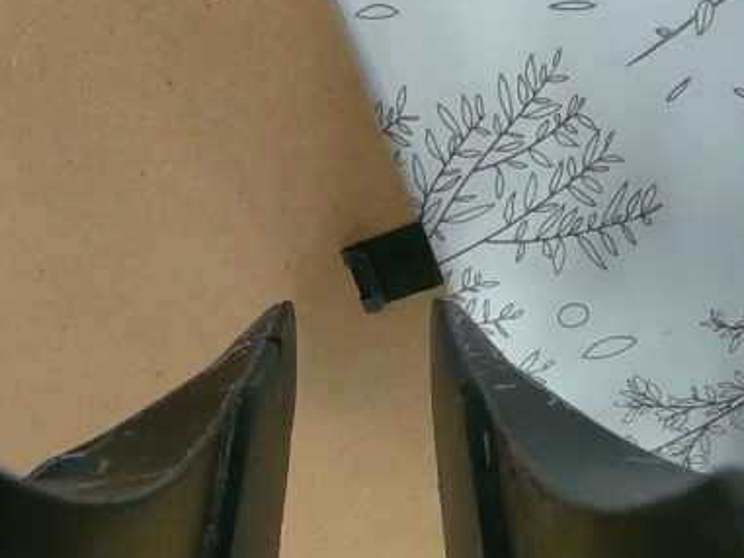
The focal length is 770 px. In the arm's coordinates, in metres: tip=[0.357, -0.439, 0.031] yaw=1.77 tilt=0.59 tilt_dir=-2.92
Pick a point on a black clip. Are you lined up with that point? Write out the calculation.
Black clip: at (391, 266)
Going straight down, the gripper lands at: (362, 303)
Gap right in the picture ~ 0.006 m
Gap up in the picture ~ 0.008 m
Picture right, in the arm's axes = (cos(yaw), sin(yaw)) = (cos(1.77), sin(1.77)) = (-0.198, 0.980)
Picture up, in the arm's axes = (-sin(yaw), cos(yaw)) = (-0.980, -0.198)
Move = gap right * picture right + gap up * picture up = 0.006 * (-0.198, 0.980) + 0.008 * (-0.980, -0.198) = (-0.009, 0.004) m
New position = tip + move = (0.357, -0.439) + (-0.009, 0.004) = (0.348, -0.435) m
Length of the move = sqrt((-0.009)**2 + 0.004**2) = 0.010 m
Lined up (within 0.02 m)? 0.010 < 0.02, so yes
